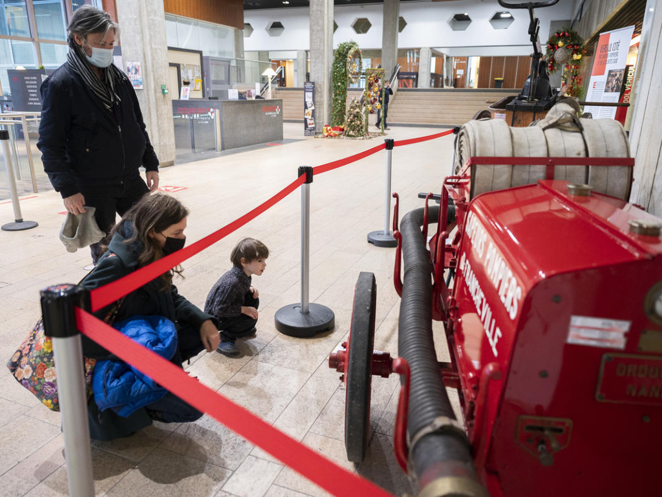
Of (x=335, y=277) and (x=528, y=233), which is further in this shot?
(x=335, y=277)

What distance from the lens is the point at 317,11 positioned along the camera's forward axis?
1612cm

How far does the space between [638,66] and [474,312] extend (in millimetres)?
4550

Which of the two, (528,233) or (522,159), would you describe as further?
(522,159)

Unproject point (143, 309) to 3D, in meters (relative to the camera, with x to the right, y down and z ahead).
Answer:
(-0.78, 0.26, 2.13)

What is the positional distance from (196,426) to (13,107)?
12.7 meters

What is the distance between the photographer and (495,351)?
152cm

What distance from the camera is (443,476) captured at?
3.80 ft

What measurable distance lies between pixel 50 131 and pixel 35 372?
4.93 ft

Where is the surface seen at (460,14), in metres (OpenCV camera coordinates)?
(6.86, -12.37, 26.97)

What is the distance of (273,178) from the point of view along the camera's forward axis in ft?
28.1

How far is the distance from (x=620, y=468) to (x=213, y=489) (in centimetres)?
137

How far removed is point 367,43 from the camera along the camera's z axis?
28.9 m

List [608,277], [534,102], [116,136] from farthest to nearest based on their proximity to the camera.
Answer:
[534,102] > [116,136] > [608,277]

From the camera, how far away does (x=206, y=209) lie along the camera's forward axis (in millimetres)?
6352

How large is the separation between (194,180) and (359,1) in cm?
2334

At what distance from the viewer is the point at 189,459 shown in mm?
2066

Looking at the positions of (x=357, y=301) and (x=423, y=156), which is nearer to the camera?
(x=357, y=301)

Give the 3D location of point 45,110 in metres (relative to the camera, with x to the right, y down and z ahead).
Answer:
(-1.61, -0.77, 2.87)

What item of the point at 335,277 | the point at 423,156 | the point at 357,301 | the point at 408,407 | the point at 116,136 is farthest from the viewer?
the point at 423,156

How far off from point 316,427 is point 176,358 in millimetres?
687

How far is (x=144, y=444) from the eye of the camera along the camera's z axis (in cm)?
216

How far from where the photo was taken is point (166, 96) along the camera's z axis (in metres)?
9.18
